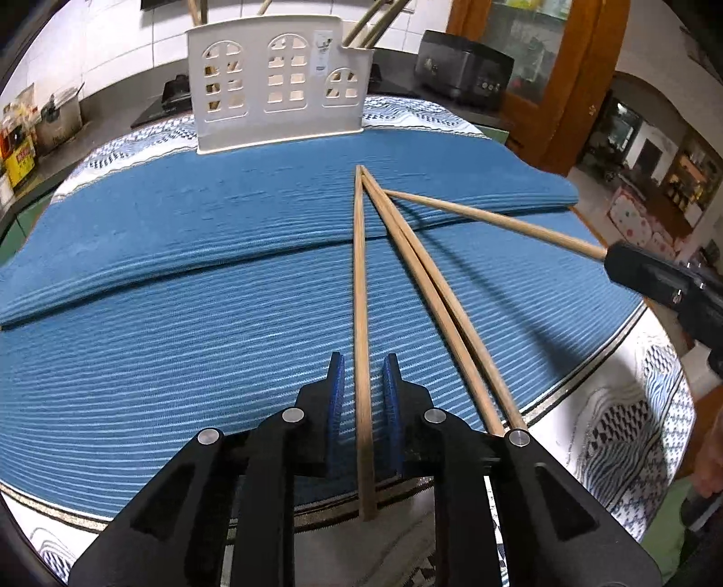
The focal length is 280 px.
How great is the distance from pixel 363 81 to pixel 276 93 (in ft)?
0.31

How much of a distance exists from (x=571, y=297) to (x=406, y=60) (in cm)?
118.3

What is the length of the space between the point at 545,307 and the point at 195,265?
23.6 centimetres

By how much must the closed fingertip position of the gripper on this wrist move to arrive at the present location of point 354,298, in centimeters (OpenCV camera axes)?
(-0.5, -3.1, 2.0)

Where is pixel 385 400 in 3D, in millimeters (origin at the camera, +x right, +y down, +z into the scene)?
(9, 46, 112)

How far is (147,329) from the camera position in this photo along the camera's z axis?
120mm

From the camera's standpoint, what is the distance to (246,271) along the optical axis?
0.15 meters

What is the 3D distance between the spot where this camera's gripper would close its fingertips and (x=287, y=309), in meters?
0.05

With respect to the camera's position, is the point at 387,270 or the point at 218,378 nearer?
the point at 218,378

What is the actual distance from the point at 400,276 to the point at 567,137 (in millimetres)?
986

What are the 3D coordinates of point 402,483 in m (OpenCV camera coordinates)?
(0.016, 0.082, 0.098)

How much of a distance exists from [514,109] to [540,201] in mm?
786

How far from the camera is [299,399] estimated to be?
8.8 cm

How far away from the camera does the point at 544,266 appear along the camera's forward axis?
200 millimetres

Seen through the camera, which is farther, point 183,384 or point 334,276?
point 334,276

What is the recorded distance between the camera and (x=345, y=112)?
10.28 inches

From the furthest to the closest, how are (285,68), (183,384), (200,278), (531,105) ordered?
1. (531,105)
2. (285,68)
3. (200,278)
4. (183,384)

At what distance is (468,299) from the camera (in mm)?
165

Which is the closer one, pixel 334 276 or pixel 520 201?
pixel 334 276

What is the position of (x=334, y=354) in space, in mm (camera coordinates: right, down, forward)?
(-14, 28, 123)

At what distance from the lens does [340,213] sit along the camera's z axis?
187 millimetres

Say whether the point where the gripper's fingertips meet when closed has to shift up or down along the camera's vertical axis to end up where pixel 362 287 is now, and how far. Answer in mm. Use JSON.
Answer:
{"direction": "up", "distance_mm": 37}

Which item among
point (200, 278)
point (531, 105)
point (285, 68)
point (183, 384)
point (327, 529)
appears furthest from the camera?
point (531, 105)

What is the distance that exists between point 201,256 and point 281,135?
0.580 ft

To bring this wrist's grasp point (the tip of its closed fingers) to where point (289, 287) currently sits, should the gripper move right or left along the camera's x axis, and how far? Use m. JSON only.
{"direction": "left", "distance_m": 0.041}

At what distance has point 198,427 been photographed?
0.10 meters

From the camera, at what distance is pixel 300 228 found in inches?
6.71
